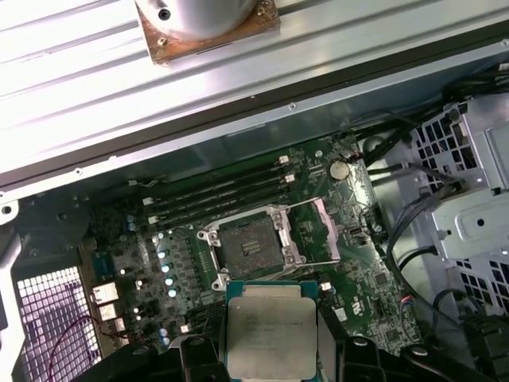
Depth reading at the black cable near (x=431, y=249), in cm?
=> 33.7 centimetres
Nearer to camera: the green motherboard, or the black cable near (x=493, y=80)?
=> the black cable
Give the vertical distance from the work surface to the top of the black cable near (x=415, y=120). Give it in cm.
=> 5.1 centimetres
